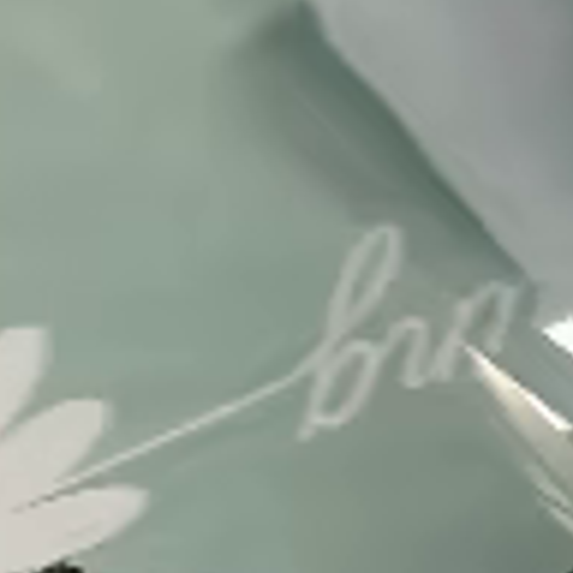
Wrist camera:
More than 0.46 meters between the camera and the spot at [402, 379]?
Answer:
No
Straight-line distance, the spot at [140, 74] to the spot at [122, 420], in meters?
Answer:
0.063 meters
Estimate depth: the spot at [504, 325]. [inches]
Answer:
11.3 inches
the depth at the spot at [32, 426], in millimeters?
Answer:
259 millimeters
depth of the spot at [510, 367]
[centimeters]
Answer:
29.1 centimeters
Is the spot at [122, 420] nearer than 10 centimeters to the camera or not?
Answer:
No
